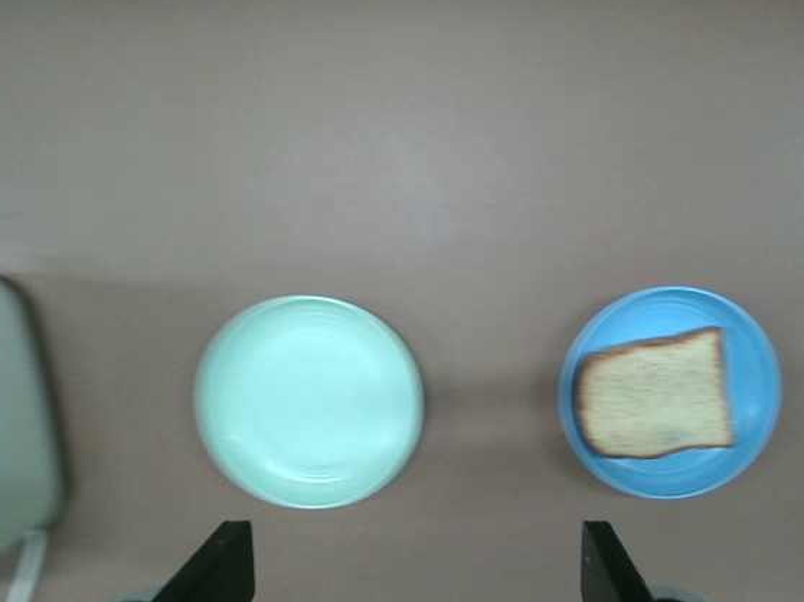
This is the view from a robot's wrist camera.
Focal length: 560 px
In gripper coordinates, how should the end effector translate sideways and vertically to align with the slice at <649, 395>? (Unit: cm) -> Shift 18.6cm to the right and 3.5cm down.
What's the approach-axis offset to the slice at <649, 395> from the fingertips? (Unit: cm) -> 34.0cm along the approach axis.
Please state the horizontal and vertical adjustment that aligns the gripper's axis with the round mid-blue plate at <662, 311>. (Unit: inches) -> Shift 8.0in to the right and 1.6in up.
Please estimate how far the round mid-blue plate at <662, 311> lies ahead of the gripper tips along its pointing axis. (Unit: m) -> 0.359m from the fingertips.
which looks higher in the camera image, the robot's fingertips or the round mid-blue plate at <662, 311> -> The round mid-blue plate at <662, 311> is higher in the camera image.
